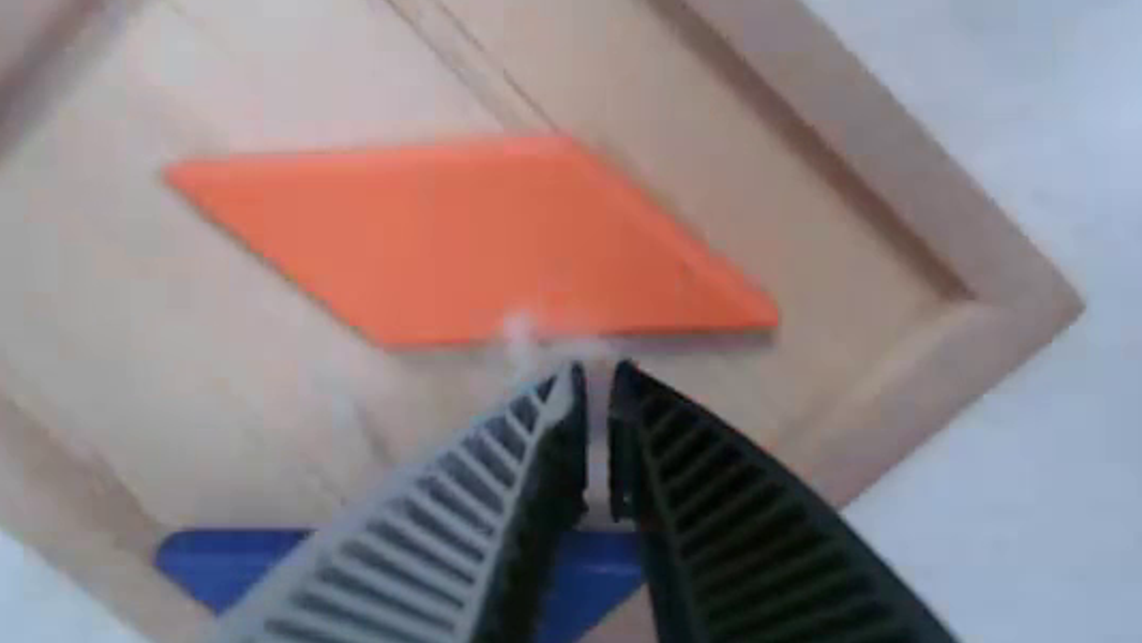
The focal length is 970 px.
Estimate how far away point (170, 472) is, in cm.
13.7
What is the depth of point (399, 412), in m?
0.133
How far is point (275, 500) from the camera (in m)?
0.137
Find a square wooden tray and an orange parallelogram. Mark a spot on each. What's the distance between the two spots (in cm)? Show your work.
Square wooden tray: at (813, 118), depth ≈ 12.3 cm
Orange parallelogram: at (472, 238), depth ≈ 12.6 cm
Offset in the image plane ≈ 4.6 cm
Depth offset = 12.6 − 12.3 = 0.3 cm
Distance = √(offset in the image plane² + depth offset²) = √(4.6² + 0.3²) = 4.6 cm
